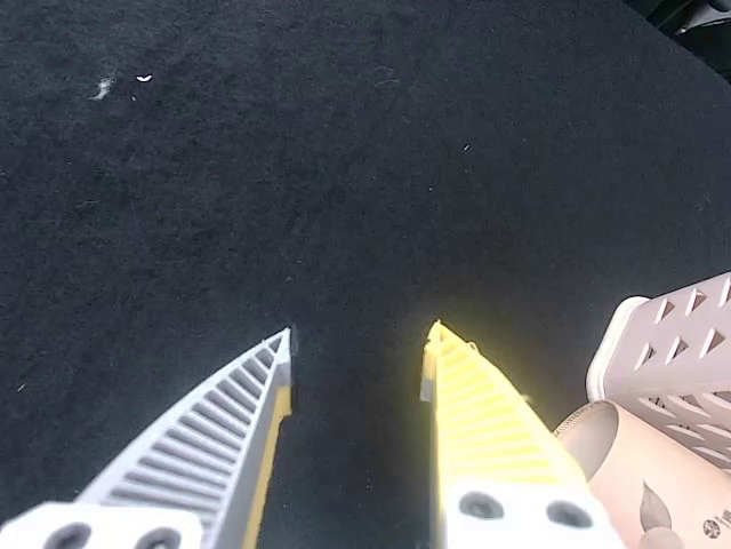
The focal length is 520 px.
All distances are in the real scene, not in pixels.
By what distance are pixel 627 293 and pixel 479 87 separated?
129 mm

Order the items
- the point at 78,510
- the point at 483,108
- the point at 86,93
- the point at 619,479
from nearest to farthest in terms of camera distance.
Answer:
the point at 78,510
the point at 619,479
the point at 86,93
the point at 483,108

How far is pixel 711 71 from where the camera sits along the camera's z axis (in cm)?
33.0

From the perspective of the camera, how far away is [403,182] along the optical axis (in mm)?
245

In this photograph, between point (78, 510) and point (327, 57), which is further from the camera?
point (327, 57)

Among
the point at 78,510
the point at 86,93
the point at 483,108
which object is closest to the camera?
the point at 78,510

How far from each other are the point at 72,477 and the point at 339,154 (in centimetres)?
16.4

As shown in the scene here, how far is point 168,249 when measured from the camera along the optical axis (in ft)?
0.68

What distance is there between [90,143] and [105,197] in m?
0.02

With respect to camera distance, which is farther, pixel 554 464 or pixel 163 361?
pixel 163 361

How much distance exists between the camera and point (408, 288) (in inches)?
9.01

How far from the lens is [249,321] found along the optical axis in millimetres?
206

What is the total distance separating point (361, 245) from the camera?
0.752 ft

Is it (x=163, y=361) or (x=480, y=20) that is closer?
(x=163, y=361)

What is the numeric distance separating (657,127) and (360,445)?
24.8 cm

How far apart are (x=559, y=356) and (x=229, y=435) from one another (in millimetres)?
184

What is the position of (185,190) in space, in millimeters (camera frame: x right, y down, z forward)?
(-69, -32, 215)

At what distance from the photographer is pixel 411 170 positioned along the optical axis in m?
0.25

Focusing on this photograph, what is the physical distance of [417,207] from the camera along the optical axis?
24.3cm

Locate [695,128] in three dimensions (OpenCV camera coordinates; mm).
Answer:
(204, -82, 309)

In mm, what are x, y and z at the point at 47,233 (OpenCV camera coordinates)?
(-114, -12, 195)

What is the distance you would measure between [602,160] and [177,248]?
0.22 meters

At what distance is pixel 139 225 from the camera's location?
0.20 m
